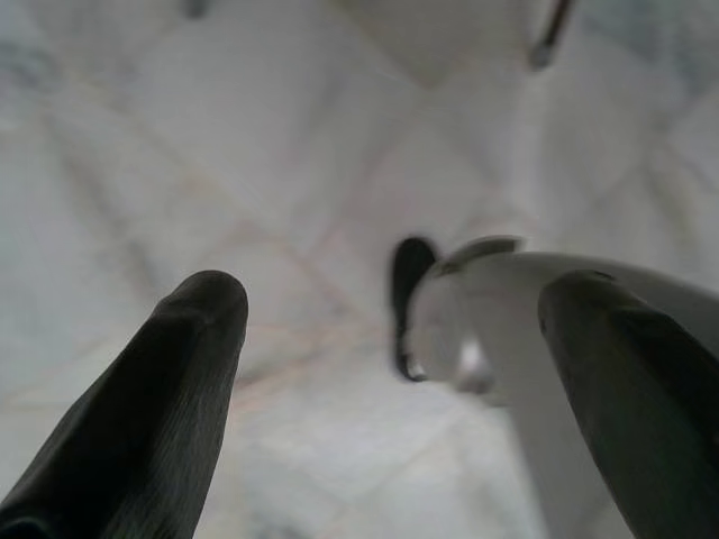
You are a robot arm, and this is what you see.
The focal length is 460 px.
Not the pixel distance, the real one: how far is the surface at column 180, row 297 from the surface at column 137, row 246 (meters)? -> 0.549 meters
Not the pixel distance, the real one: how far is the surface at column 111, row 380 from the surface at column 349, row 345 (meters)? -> 0.530 meters
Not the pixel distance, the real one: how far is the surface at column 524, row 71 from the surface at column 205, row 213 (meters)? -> 0.435 meters
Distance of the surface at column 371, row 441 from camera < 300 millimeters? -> no
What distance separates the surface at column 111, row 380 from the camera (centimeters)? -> 6.3 centimeters
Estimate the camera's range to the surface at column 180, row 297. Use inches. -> 3.3 inches
